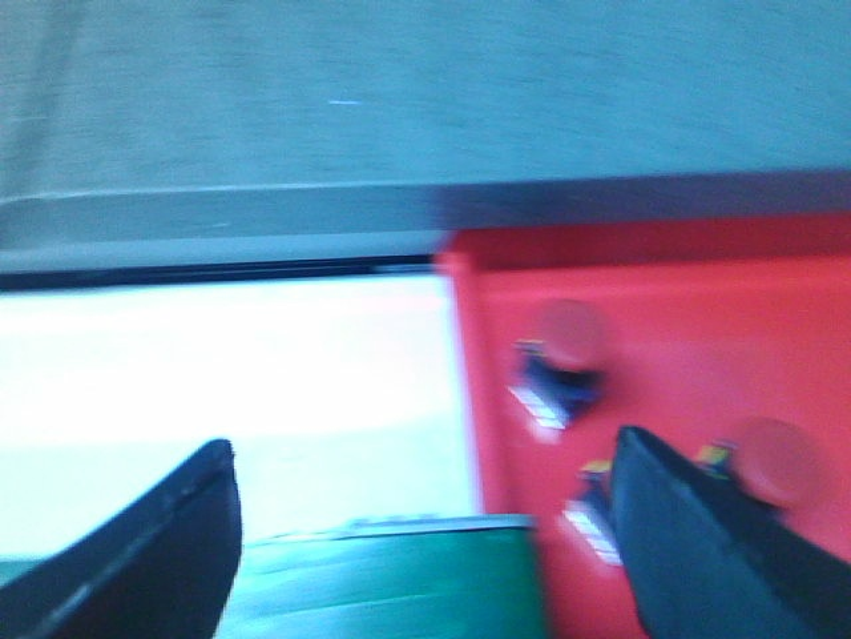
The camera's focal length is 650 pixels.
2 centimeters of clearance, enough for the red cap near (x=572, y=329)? no
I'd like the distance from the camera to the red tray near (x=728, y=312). 40.2 centimeters
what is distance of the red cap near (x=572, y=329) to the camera 31.3 centimeters
